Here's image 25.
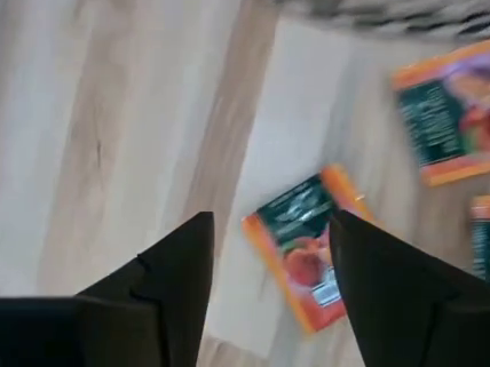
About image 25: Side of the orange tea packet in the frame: right.
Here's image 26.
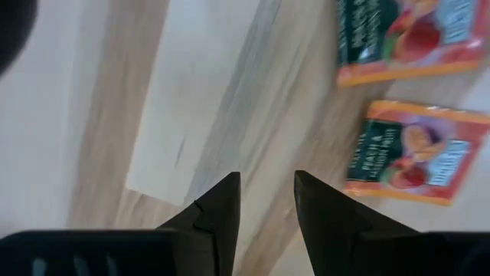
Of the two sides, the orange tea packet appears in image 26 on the right.
